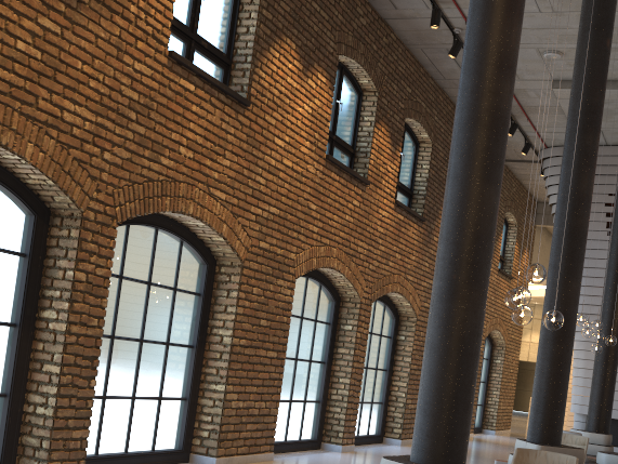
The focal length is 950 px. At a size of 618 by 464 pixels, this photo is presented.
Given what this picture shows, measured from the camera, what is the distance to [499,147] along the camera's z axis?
646cm

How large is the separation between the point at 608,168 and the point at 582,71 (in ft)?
27.9

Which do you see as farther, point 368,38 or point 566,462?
point 368,38

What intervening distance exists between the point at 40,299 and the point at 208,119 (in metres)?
2.66

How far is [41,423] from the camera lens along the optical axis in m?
7.60

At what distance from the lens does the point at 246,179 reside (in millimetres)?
10307

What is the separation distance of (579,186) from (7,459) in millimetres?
6559

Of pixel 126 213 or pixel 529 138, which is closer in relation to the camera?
pixel 126 213

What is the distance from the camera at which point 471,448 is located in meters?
17.7

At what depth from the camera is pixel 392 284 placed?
15.0 meters

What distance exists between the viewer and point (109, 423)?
29.2ft

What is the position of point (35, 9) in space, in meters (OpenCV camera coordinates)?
(-1.99, -1.61, 7.17)

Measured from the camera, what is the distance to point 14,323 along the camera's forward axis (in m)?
7.63

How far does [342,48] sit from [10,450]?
7009 millimetres

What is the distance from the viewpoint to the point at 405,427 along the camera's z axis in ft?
53.3

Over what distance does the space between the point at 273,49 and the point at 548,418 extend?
16.5ft

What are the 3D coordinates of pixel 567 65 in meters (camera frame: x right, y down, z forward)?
(3.87, -2.47, 14.60)

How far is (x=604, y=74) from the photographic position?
1070 cm

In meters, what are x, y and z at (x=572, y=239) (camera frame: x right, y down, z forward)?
(2.86, 0.09, 10.43)

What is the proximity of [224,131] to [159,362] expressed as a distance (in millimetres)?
2446

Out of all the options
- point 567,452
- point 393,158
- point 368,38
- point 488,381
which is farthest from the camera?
point 488,381

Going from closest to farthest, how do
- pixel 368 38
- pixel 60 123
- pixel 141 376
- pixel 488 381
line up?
pixel 60 123 → pixel 141 376 → pixel 368 38 → pixel 488 381

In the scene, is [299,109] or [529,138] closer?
[299,109]
